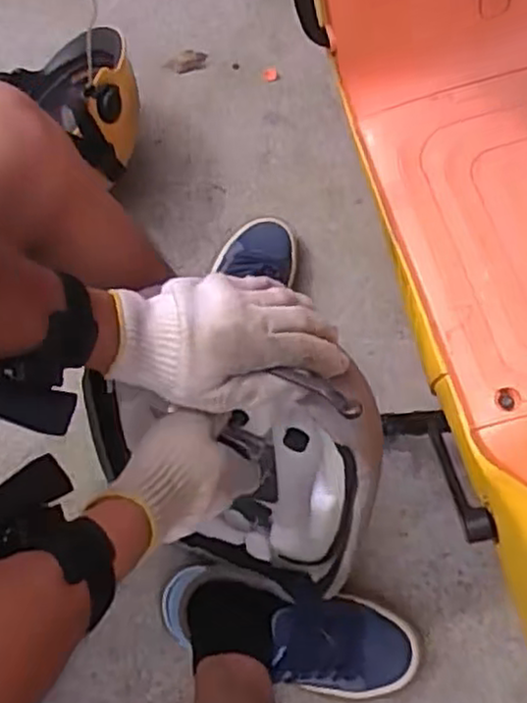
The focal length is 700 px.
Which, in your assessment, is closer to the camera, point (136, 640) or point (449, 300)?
point (449, 300)

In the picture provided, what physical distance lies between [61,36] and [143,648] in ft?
2.65

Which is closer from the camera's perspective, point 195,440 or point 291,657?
point 195,440

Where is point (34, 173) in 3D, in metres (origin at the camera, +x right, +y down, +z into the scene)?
(-0.168, -0.132, 0.493)

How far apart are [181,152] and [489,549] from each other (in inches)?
23.56

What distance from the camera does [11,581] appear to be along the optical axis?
1.258ft

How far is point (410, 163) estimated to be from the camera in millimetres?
688

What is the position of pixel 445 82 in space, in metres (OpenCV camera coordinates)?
(0.180, -0.272, 0.697)

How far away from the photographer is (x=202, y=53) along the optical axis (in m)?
0.95

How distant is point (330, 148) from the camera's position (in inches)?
37.11

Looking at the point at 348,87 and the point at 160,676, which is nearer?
the point at 348,87

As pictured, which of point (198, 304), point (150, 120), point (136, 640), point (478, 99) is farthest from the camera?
point (150, 120)

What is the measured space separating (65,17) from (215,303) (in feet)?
2.32

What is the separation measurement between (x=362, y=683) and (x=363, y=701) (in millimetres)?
59

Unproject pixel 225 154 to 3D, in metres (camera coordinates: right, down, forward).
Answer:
(-0.054, -0.273, 0.941)

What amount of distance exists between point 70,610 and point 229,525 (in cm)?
42.1

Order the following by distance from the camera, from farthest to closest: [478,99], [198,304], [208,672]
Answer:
[478,99] > [208,672] > [198,304]

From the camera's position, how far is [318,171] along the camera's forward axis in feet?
3.08

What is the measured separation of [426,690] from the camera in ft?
2.64

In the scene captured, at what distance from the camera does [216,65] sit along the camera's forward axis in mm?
960

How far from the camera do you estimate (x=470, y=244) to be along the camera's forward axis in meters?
0.66

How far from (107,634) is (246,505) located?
20.8cm

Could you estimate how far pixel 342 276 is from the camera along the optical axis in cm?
92.5
